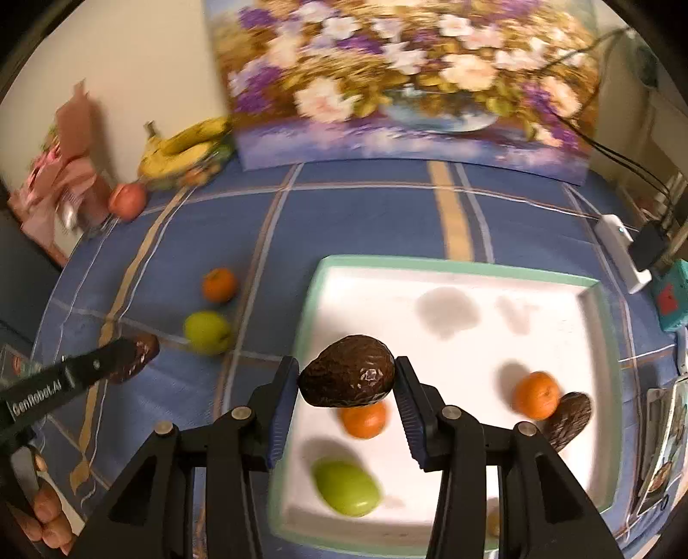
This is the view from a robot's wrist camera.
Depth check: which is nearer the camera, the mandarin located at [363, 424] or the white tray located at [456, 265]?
The mandarin, it seems.
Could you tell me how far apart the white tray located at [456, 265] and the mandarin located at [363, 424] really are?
Roughly 150 millimetres in a straight line.
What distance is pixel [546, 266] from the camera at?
224 millimetres from the camera.
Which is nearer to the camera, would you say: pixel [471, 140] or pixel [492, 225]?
Looks like pixel [492, 225].
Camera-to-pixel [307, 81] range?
271 millimetres, roughly.
